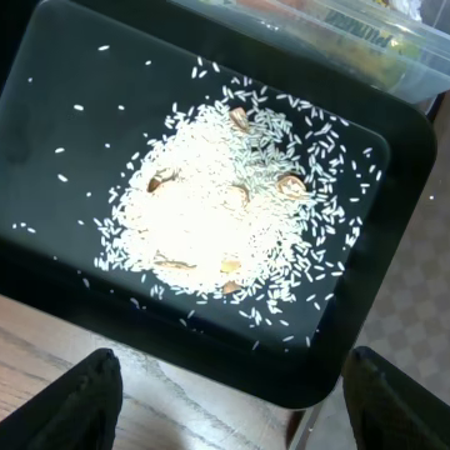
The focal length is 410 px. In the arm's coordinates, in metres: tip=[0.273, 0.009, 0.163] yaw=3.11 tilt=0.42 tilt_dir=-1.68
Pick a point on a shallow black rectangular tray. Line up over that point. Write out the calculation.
Shallow black rectangular tray: pixel (291, 379)
Going straight down, the gripper lands at: (218, 268)
Gap right in the picture ≈ 0.048 m
Gap up in the picture ≈ -0.070 m
Picture right, in the arm's axes = (cos(yaw), sin(yaw)) = (cos(3.11), sin(3.11)) = (-1.000, 0.032)
Picture up, in the arm's axes = (-sin(yaw), cos(yaw)) = (-0.032, -1.000)
Move = gap right * picture right + gap up * picture up = 0.048 * (-1.000, 0.032) + (-0.070) * (-0.032, -1.000) = (-0.046, 0.072) m
Target = tip + move = (0.273, 0.009) + (-0.046, 0.072) = (0.227, 0.081) m
Distance to move = sqrt((-0.046)^2 + 0.072^2) = 0.085 m
Lined up before moving (within 0.02 m)? 0.085 >= 0.02, so no
